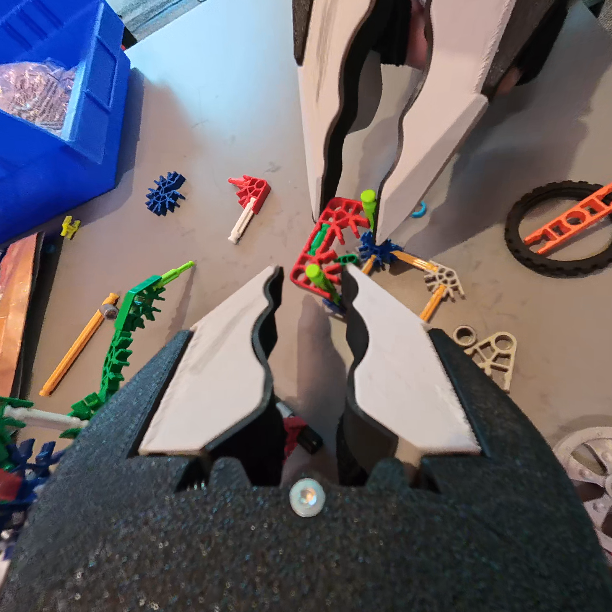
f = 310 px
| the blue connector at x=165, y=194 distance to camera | 244 mm |
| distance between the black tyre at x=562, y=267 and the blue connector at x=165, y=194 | 257 mm |
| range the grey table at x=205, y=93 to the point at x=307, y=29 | 203 mm |
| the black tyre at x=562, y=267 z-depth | 124 mm |
